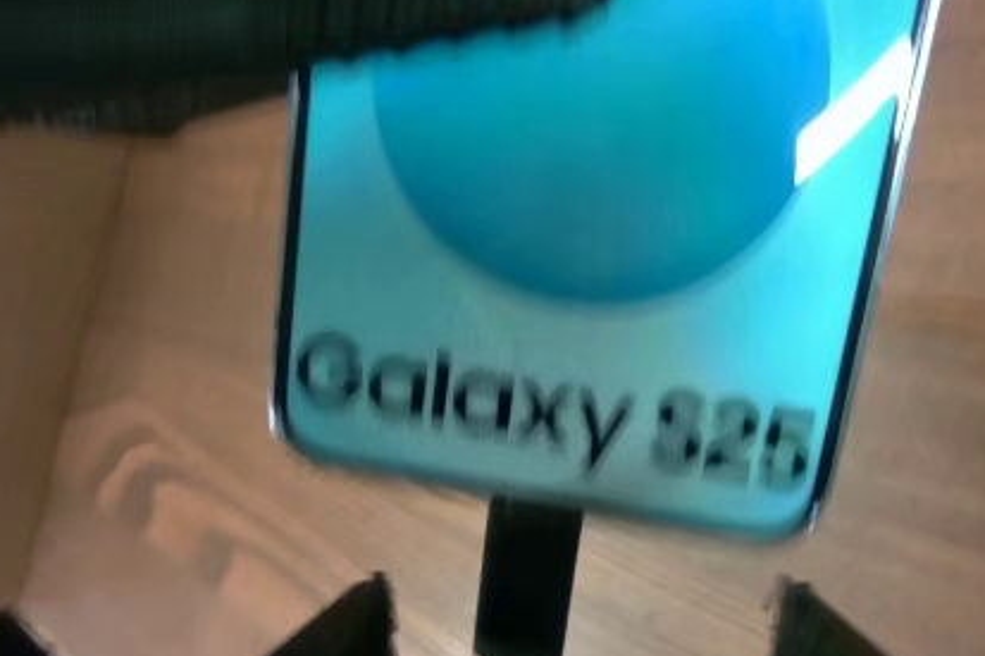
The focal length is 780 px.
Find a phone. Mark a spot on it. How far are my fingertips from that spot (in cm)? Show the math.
Where the fingertips would meet: at (582, 621), depth ≈ 9.5 cm
Phone: at (595, 192), depth ≈ 8.9 cm
Forward = object depth - fingertip depth = 8.9 - 9.5 = -0.6 cm
Right of the fingertips ≈ 0.1 cm
Down from the fingertips ≈ -5.1 cm
Total distance = √(forward² + right² + down²) = √((-0.6)² + 0.1² + (-5.1)²) = 5.1 cm
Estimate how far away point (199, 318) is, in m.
0.624
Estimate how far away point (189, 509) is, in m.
0.586
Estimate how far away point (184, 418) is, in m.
0.611
